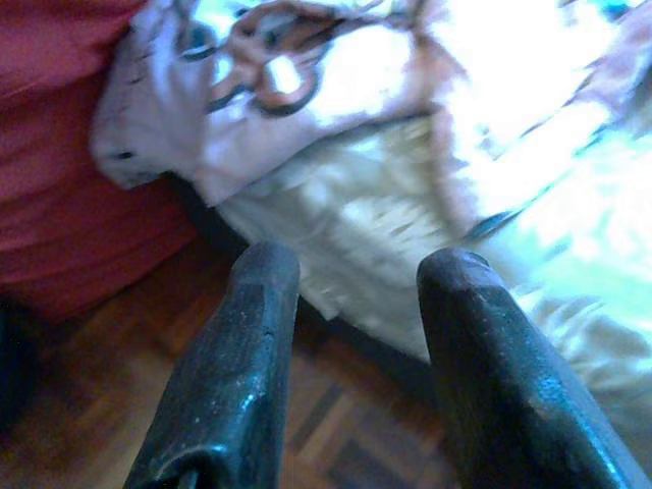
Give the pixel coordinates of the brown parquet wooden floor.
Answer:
(336,429)

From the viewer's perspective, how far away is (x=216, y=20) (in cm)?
43.5

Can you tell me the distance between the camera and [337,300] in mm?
553

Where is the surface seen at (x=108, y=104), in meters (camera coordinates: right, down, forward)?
(-0.286, -0.184, 0.524)

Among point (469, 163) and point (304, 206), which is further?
point (304, 206)

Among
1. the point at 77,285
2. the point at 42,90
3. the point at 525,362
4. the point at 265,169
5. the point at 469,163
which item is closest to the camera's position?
the point at 525,362

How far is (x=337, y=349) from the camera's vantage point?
0.784 metres

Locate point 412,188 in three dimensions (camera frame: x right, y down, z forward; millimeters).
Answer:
(77, -55, 392)

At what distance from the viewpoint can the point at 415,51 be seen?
40.9 centimetres

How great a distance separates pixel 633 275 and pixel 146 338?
2.636ft

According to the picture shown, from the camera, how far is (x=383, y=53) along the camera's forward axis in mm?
403

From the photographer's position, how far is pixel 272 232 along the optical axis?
53.3 centimetres

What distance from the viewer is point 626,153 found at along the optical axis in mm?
415

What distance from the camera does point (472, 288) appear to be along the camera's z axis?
0.256ft

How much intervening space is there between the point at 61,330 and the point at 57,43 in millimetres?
594

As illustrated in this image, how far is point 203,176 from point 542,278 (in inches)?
13.40

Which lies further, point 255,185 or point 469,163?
point 255,185

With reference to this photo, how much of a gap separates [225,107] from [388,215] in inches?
7.39
